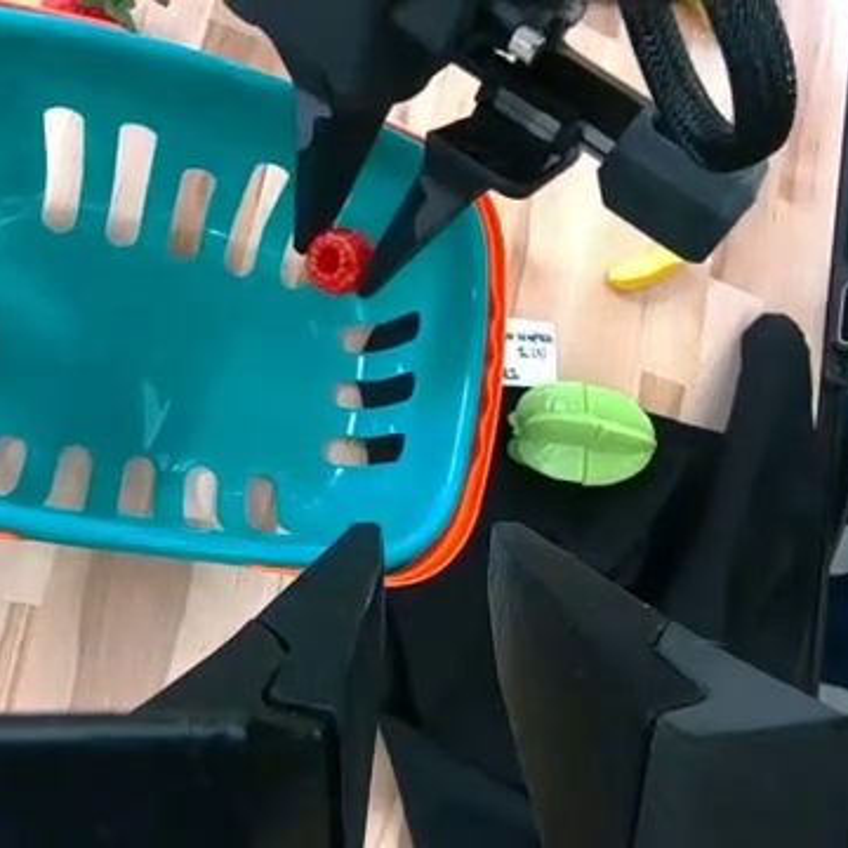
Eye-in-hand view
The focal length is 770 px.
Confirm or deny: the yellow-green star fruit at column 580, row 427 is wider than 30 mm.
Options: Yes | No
Yes
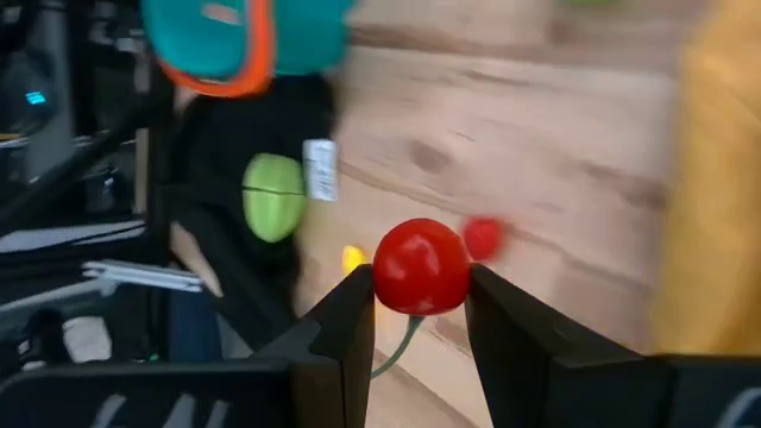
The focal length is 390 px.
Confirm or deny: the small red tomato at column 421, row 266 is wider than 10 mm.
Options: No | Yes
Yes
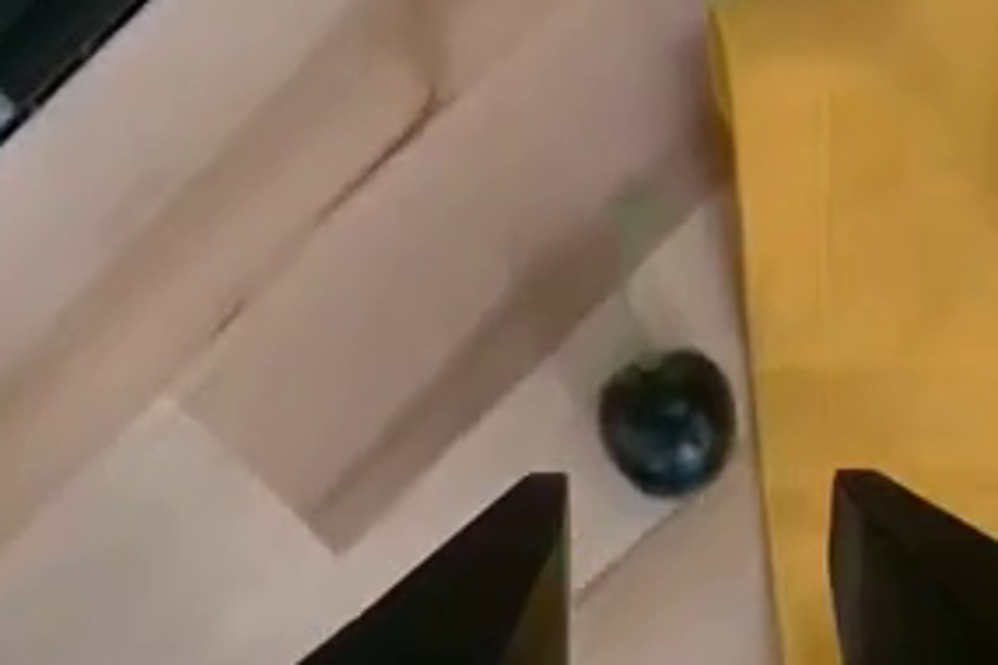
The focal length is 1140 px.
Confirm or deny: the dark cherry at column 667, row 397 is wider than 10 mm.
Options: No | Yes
Yes
